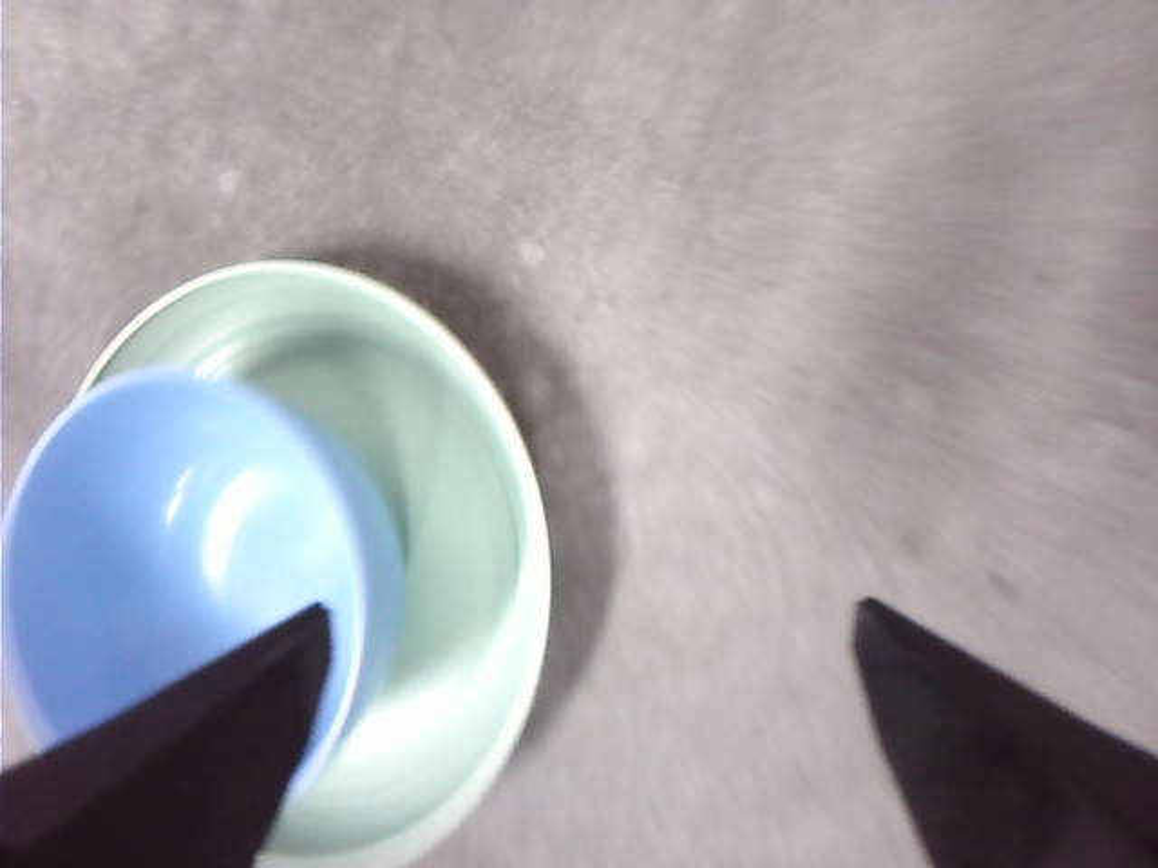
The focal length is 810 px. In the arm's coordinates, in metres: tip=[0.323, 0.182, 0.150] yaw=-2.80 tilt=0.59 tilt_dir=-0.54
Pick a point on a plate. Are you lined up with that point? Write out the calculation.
Plate: at (462, 471)
Where the gripper would land: (760, 564)
Gap right in the image ≈ -0.092 m
Gap up in the image ≈ 0.027 m
Image right, in the arm's axes = (cos(yaw), sin(yaw)) = (cos(-2.80), sin(-2.80)) = (-0.942, -0.335)
Image up, in the arm's axes = (-sin(yaw), cos(yaw)) = (0.335, -0.942)
Move = gap right × image right + gap up × image up = -0.092 × (-0.942, -0.335) + 0.027 × (0.335, -0.942) = (0.096, 0.005) m
Goal = tip + move = (0.323, 0.182) + (0.096, 0.005) = (0.419, 0.187) m
Length of the move = √(0.096² + 0.005²) = 0.096 m
Lined up (within 0.02 m)? 0.096 ≥ 0.02, so no
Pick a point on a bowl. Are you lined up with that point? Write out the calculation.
Bowl: at (183, 545)
Where the gripper would land: (760, 564)
Gap right in the image ≈ -0.195 m
Gap up in the image ≈ 0.000 m
Image right, in the arm's axes = (cos(yaw), sin(yaw)) = (cos(-2.80), sin(-2.80)) = (-0.942, -0.335)
Image up, in the arm's axes = (-sin(yaw), cos(yaw)) = (0.335, -0.942)
Move = gap right × image right + gap up × image up = -0.195 × (-0.942, -0.335) + 0.000 × (0.335, -0.942) = (0.184, 0.065) m
Goal = tip + move = (0.323, 0.182) + (0.184, 0.065) = (0.507, 0.247) m
Length of the move = √(0.184² + 0.065²) = 0.195 m
Lined up (within 0.02 m)? 0.195 ≥ 0.02, so no
